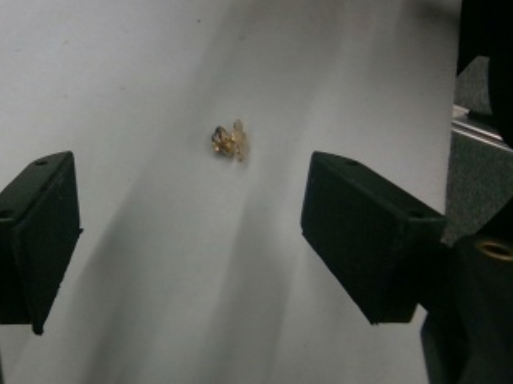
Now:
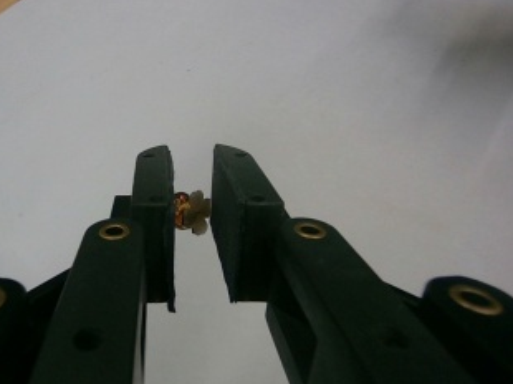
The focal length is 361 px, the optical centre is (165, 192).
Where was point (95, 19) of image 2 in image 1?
out of view
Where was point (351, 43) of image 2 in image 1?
[61, 10]
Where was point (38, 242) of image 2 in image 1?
out of view
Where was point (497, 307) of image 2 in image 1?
on the gripper
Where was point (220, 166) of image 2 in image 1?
on the gripper
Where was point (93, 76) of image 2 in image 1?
out of view
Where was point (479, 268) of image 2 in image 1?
out of view
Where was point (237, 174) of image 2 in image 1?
on the gripper
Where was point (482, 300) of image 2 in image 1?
on the gripper
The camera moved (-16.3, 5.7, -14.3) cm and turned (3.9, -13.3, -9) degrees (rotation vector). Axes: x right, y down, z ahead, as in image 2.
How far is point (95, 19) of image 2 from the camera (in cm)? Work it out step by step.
In image 1: out of view, so can't triangulate
Depth ~ 37.7 cm
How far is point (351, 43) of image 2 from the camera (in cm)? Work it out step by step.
In image 1: (61, 10)
Lens distortion: small
With the camera's turn undone = (61, 10) rotated by (-3.9, 13.3, 9) degrees = (175, 38)
Disparity in x = 175 - 351 = -176 px
Pixels from centre = 175 - 165 = 10 px
Depth = (focal length * move right - pixels from centre * move ahead) / disparity = (361 * (-16.3) - 10 * (-14.3)) / (-176) = (-5884.3 - (-143)) / (-176) = -5741.3 / (-176) = 32.6 cm
